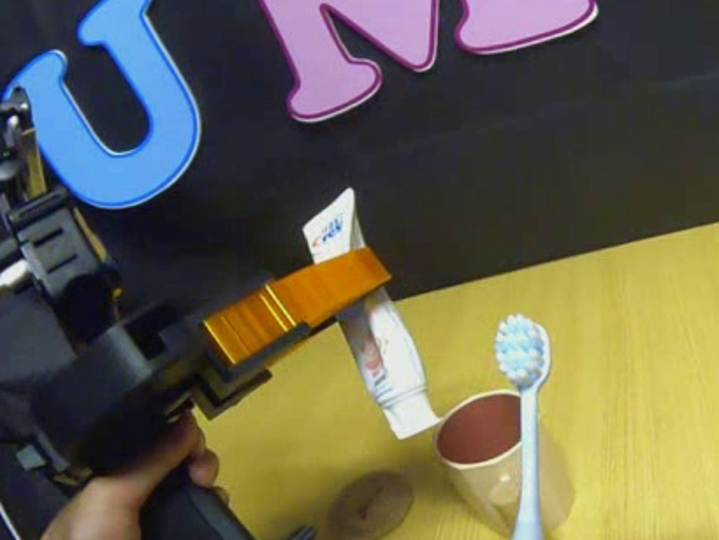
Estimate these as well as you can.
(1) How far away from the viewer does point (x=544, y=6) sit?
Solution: Approximately 493 millimetres
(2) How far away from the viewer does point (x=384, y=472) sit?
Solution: Approximately 490 millimetres
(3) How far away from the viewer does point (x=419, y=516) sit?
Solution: Approximately 418 millimetres
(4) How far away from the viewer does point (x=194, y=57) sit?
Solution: Approximately 625 millimetres
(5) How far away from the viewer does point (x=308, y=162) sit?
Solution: Approximately 686 millimetres
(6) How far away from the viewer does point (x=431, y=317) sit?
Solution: Approximately 721 millimetres
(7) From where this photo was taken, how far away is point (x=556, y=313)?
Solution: Approximately 581 millimetres
